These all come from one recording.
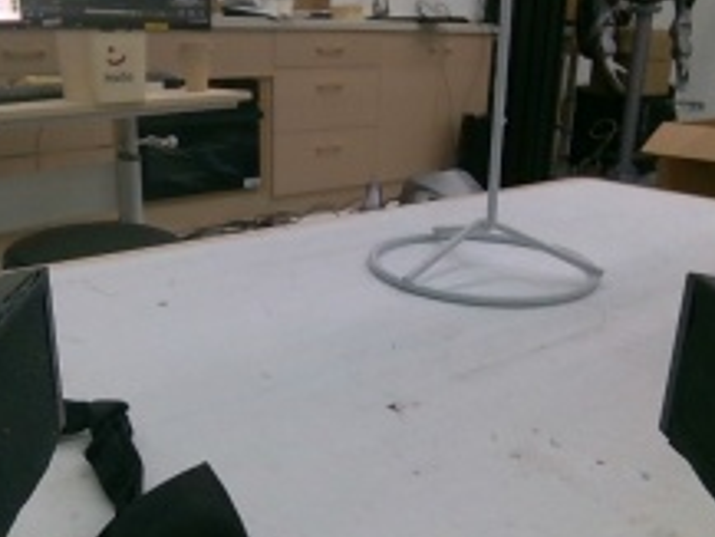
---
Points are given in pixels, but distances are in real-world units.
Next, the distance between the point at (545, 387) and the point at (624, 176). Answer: 11.8 feet
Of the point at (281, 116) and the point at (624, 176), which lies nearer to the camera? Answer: the point at (281, 116)
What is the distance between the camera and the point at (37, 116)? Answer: 4.4 feet
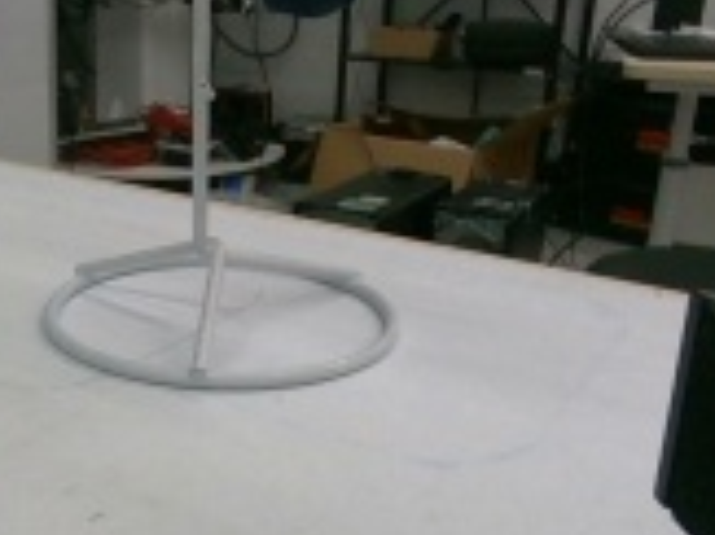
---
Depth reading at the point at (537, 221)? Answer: 6.4 feet
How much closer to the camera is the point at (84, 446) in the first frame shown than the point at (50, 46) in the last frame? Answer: 8.1 feet
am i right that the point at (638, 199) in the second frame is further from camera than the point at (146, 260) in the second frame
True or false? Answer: true
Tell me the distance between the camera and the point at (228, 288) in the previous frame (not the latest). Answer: 1.3 feet
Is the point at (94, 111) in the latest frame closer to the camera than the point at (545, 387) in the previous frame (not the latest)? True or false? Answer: false
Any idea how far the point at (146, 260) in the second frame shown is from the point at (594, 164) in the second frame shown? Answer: 8.6 feet
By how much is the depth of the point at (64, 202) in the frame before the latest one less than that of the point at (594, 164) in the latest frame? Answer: 3.2 feet
